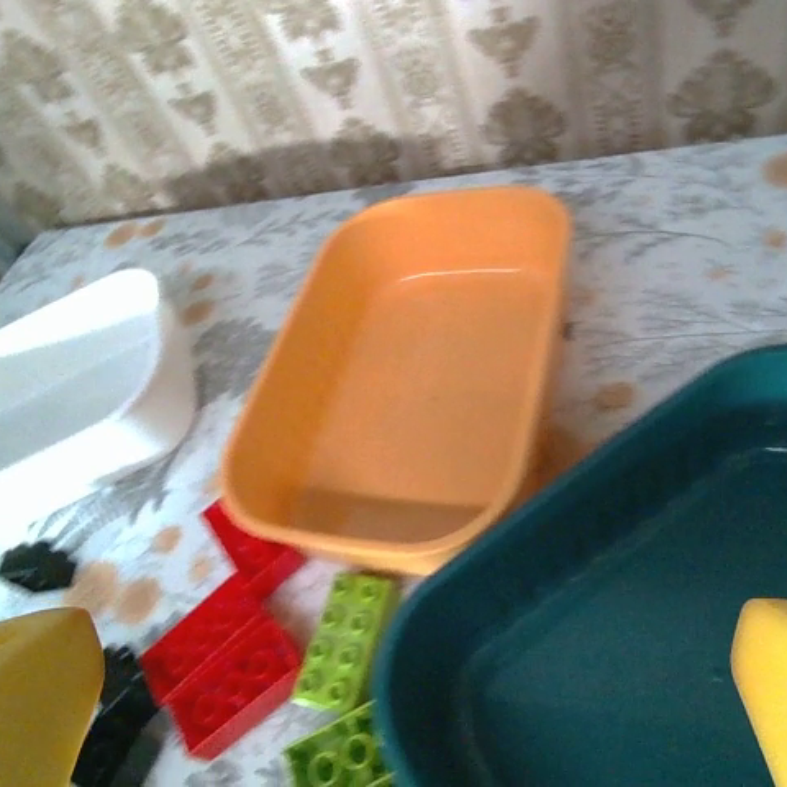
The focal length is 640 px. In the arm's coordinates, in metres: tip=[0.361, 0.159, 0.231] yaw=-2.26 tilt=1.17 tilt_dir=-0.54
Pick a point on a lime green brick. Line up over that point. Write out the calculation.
Lime green brick: at (359, 607)
Where the gripper would land: below the picture
Error right in the picture ≈ -0.094 m
Error up in the picture ≈ 0.090 m
Picture right, in the arm's axes = (cos(yaw), sin(yaw)) = (cos(-2.26), sin(-2.26)) = (-0.636, -0.772)
Picture up, in the arm's axes = (-sin(yaw), cos(yaw)) = (0.772, -0.636)
Move = error right × picture right + error up × picture up = -0.094 × (-0.636, -0.772) + 0.090 × (0.772, -0.636) = (0.129, 0.015) m
Goal = tip + move = (0.361, 0.159) + (0.129, 0.015) = (0.490, 0.174) m
Length of the move = √(0.129² + 0.015²) = 0.130 m
Already lined up (within 0.02 m)? 0.130 ≥ 0.02, so no
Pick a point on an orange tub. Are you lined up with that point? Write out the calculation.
Orange tub: at (381, 446)
Where the gripper would land: below the picture
Error right in the picture ≈ -0.089 m
Error up in the picture ≈ 0.193 m
Picture right, in the arm's axes = (cos(yaw), sin(yaw)) = (cos(-2.26), sin(-2.26)) = (-0.636, -0.772)
Picture up, in the arm's axes = (-sin(yaw), cos(yaw)) = (0.772, -0.636)
Move = error right × picture right + error up × picture up = -0.089 × (-0.636, -0.772) + 0.193 × (0.772, -0.636) = (0.206, -0.054) m
Goal = tip + move = (0.361, 0.159) + (0.206, -0.054) = (0.567, 0.105) m
Length of the move = √(0.206² + (-0.054)²) = 0.213 m
Lined up (within 0.02 m)? 0.213 ≥ 0.02, so no
